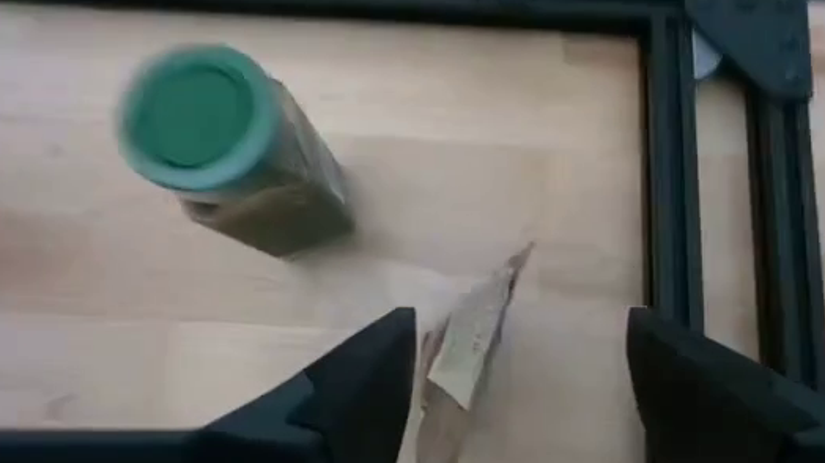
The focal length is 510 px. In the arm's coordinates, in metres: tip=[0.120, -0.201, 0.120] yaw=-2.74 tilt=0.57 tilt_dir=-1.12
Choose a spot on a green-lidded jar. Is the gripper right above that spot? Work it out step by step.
Green-lidded jar: at (221, 139)
Where the gripper would land: (505, 339)
Gap right in the picture ≈ -0.081 m
Gap up in the picture ≈ 0.052 m
Picture right, in the arm's axes = (cos(yaw), sin(yaw)) = (cos(-2.74), sin(-2.74)) = (-0.920, -0.391)
Picture up, in the arm's axes = (-sin(yaw), cos(yaw)) = (0.391, -0.920)
Move = gap right × picture right + gap up × picture up = -0.081 × (-0.920, -0.391) + 0.052 × (0.391, -0.920) = (0.095, -0.016) m
Goal = tip + move = (0.120, -0.201) + (0.095, -0.016) = (0.215, -0.217) m
Distance to move = √(0.095² + (-0.016)²) = 0.096 m
Lined up (within 0.02 m)? 0.096 ≥ 0.02, so no
